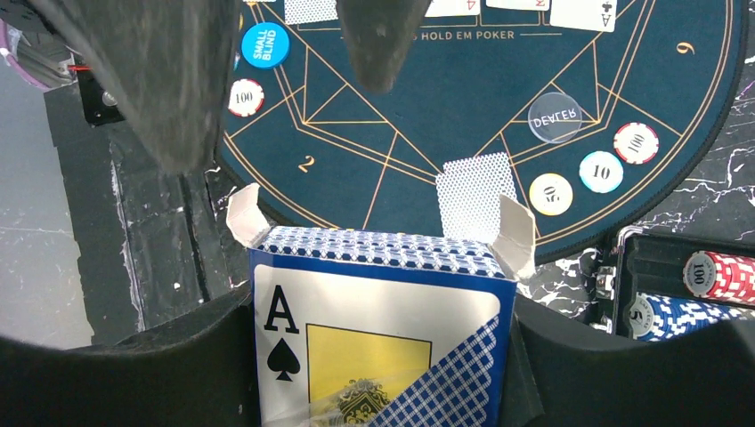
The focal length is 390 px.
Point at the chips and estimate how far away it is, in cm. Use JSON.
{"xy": [601, 172], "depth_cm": 36.4}
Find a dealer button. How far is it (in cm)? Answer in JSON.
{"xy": [554, 118], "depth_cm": 37.2}
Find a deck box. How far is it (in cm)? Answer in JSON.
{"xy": [383, 294], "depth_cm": 8.7}
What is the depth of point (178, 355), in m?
0.063
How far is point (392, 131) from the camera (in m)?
0.383
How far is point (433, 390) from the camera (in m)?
0.089
